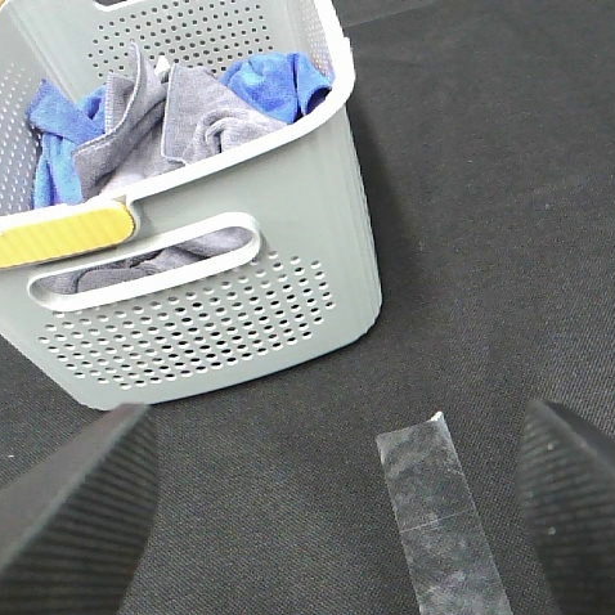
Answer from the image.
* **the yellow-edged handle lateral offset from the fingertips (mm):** 140 left
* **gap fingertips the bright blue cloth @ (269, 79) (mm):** 440
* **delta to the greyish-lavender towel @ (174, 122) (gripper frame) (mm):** 113 left; 15 up; 373 forward
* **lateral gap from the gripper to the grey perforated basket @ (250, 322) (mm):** 49 left
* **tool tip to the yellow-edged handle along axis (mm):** 185
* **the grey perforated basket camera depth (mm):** 382
